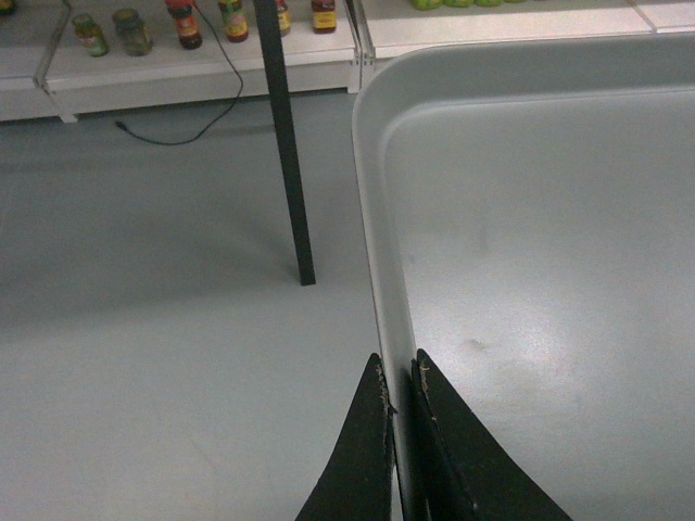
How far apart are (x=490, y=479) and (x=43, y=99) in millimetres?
1641

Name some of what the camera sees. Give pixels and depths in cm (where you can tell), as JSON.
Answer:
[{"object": "tray", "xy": [521, 218], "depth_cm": 12.8}, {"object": "black cable", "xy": [190, 140]}, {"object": "black pole", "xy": [288, 164], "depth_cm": 86.5}]

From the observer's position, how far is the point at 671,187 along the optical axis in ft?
0.438

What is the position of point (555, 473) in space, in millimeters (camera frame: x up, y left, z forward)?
(-46, -45, 96)

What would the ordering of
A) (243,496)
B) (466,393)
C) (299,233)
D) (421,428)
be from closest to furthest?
(421,428), (466,393), (243,496), (299,233)

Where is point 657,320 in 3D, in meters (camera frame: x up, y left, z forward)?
(-0.014, -0.079, 0.112)

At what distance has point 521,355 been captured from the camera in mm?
107

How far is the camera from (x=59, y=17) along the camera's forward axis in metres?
1.393

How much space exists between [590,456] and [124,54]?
1.560m

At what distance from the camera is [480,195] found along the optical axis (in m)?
0.131

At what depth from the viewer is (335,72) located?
1378 mm

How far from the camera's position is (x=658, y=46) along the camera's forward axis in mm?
138

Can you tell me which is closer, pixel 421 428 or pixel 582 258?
pixel 421 428

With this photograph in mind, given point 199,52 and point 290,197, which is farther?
point 199,52

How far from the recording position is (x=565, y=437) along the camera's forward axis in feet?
0.323

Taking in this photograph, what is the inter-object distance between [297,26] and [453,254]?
1454 millimetres

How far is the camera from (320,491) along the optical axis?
0.061m
